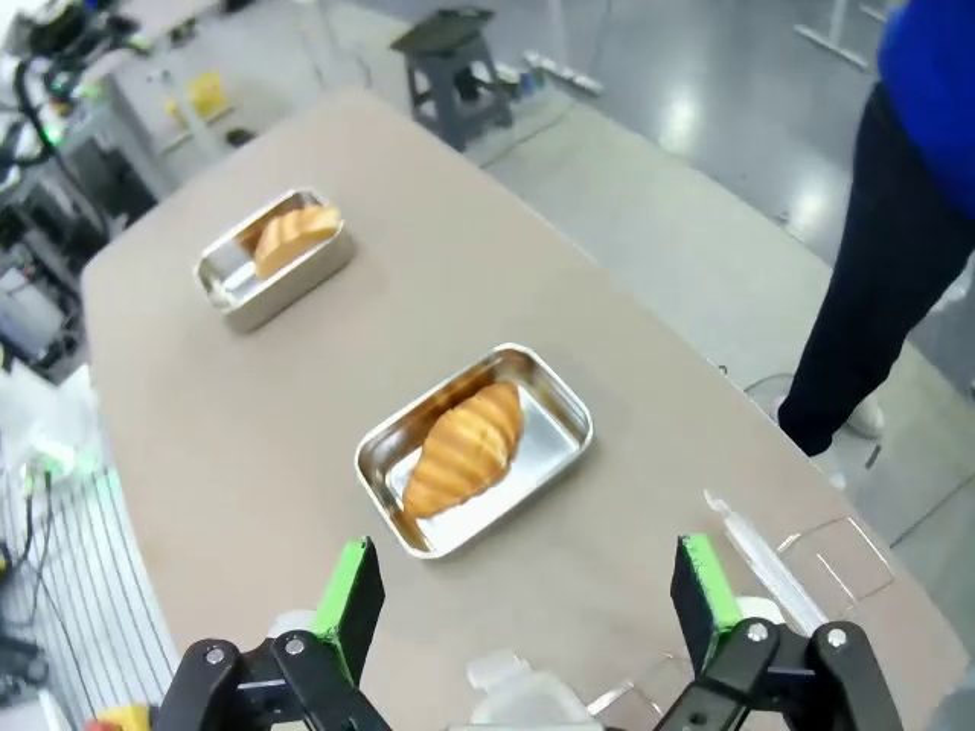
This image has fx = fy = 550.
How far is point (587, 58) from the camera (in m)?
2.37
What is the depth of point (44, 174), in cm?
142.7
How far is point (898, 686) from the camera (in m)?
0.33
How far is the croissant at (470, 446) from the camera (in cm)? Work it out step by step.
Real size ≈ 12.4 cm
Opposite edges: (403, 492), (521, 413)
Apparent size = sqrt((521 - 403)^2 + (492 - 413)^2) = 142 px
Depth = focal length * real size / apparent size = 550 * 12.4 / 142 = 48.0 cm
